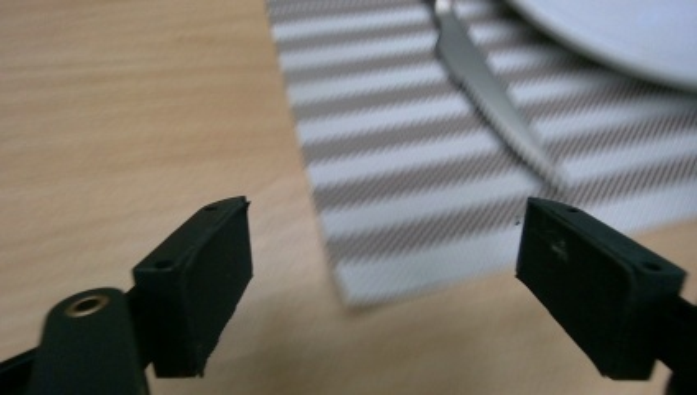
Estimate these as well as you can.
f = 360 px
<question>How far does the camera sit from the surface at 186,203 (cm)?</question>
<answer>13.6 cm</answer>
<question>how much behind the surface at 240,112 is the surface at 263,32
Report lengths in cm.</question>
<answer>2.6 cm</answer>
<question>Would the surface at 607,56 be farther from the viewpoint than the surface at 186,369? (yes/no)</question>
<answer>yes</answer>
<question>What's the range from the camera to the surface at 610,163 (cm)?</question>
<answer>15.4 cm</answer>
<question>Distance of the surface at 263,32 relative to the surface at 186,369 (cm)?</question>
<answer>16.8 cm</answer>
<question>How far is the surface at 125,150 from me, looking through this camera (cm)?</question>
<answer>14.6 cm</answer>
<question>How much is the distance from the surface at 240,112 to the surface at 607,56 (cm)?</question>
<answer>16.8 cm</answer>
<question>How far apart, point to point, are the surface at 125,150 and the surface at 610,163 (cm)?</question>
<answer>20.6 cm</answer>
